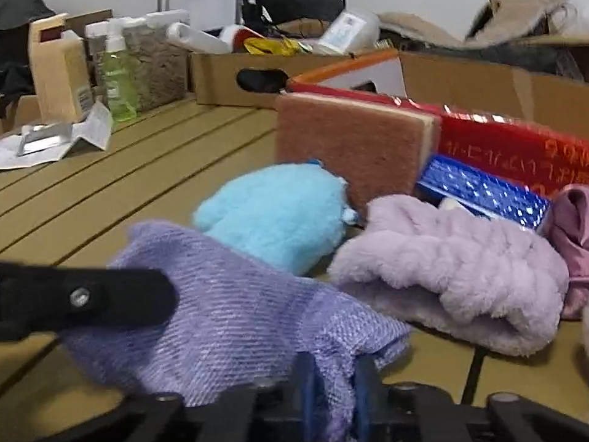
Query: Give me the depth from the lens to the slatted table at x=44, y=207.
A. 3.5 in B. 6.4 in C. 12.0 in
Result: C.
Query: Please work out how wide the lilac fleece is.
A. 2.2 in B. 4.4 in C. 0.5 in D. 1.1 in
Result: A.
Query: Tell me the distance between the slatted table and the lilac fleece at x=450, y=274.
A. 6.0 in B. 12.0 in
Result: B.
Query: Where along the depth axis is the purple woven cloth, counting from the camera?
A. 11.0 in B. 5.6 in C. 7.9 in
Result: B.
